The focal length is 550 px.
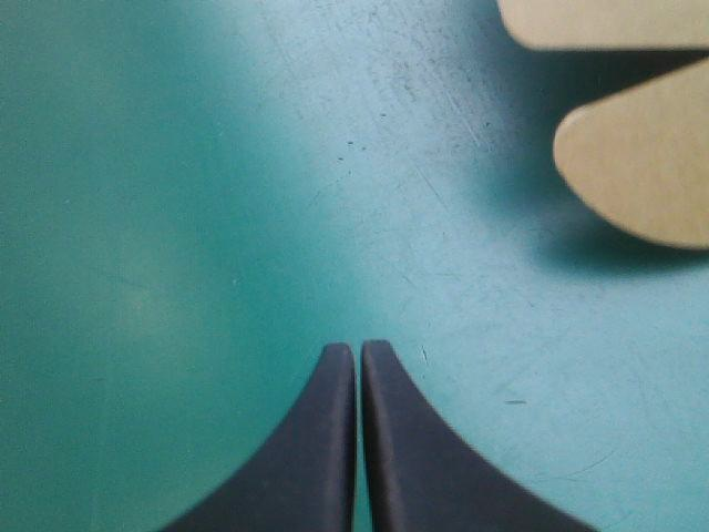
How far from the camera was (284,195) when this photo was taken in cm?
34.2

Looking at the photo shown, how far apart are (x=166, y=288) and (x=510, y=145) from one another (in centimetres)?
22.3

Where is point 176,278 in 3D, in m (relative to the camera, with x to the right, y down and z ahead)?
(-0.104, 0.024, 0.330)

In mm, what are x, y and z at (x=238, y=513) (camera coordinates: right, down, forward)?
(-12, 31, 62)

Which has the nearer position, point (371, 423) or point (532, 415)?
point (371, 423)

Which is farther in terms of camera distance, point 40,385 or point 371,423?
point 40,385

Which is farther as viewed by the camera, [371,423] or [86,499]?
[86,499]

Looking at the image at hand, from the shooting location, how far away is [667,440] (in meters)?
0.254

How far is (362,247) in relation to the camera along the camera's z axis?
0.319 meters

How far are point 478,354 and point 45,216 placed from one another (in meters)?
0.288

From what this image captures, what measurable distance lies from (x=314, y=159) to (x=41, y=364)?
0.201 m

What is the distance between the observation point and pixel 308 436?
80 mm

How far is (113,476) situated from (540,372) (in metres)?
0.225

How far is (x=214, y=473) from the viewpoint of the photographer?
279 millimetres

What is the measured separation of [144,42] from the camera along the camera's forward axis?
419mm

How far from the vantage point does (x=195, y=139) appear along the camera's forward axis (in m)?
0.372

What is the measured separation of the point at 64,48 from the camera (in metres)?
0.431

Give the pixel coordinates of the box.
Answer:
(641, 167)
